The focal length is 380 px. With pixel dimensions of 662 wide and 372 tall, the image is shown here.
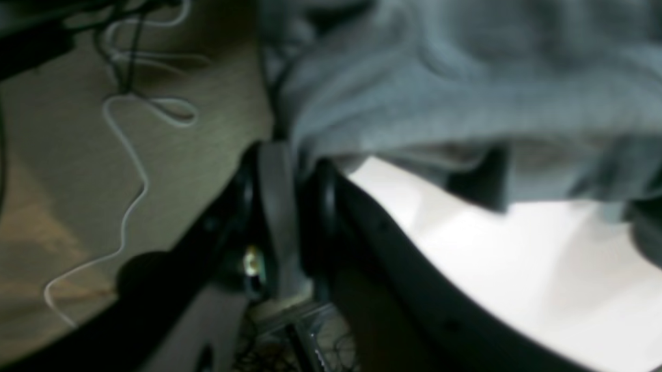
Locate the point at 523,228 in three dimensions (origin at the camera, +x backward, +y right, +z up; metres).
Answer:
(-0.192, 0.094, -0.021)

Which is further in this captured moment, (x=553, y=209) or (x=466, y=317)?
(x=553, y=209)

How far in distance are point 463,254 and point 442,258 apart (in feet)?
0.036

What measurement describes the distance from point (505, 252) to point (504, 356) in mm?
159

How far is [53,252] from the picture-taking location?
71.8 centimetres

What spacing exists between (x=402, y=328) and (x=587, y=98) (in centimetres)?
14.4

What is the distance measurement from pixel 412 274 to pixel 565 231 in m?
0.174

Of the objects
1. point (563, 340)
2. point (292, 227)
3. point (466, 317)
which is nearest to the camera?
point (466, 317)

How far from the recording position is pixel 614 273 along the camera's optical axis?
0.242m

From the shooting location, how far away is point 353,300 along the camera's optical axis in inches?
3.38

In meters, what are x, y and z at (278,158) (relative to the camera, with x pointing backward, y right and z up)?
(-0.097, -0.014, 0.007)

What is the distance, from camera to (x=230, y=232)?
3.18 inches

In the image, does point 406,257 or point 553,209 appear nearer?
point 406,257

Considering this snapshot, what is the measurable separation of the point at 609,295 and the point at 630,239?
5.0 centimetres

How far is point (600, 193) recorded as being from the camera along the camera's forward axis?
0.625ft

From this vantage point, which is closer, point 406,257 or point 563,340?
point 406,257

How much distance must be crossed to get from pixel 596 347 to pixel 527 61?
0.830 feet

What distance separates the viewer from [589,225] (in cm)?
20.8

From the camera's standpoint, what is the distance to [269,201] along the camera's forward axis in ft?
0.305

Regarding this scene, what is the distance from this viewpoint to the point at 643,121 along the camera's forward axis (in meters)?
0.163

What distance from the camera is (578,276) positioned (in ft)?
0.755

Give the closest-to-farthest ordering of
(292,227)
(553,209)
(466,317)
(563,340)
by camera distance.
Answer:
1. (466,317)
2. (292,227)
3. (553,209)
4. (563,340)

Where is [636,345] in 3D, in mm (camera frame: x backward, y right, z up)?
(-320, 247, -130)
